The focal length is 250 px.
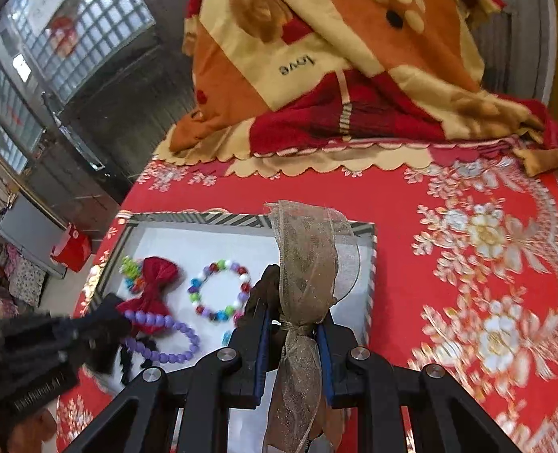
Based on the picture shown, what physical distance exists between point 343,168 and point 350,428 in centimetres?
27.3

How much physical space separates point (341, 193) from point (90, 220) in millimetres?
1964

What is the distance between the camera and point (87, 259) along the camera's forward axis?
1844 millimetres

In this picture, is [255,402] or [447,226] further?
[447,226]

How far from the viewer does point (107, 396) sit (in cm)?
20.2

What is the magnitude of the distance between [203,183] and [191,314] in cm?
20.2

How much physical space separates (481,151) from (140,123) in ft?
3.11

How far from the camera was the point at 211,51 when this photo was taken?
0.34 meters

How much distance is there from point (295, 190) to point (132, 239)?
0.24 m

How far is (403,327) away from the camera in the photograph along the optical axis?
170mm

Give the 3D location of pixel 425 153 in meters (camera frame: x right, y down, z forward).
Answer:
(0.181, -0.094, 0.261)

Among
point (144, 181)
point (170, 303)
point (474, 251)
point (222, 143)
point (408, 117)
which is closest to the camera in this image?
point (474, 251)

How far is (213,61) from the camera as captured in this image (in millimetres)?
353

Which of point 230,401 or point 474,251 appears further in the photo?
point 474,251

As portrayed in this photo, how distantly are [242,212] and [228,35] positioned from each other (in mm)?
314

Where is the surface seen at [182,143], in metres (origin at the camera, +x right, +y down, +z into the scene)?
(-0.183, -0.159, 0.427)

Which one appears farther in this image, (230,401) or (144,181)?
(144,181)

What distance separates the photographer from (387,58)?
0.26m

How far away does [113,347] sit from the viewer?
23.3 centimetres

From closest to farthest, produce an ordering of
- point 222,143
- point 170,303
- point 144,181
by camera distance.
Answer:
point 170,303, point 222,143, point 144,181

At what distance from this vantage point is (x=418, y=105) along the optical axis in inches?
10.66

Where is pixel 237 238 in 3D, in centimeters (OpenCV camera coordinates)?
(-4.6, 1.3, 27.1)

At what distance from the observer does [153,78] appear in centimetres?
56.3
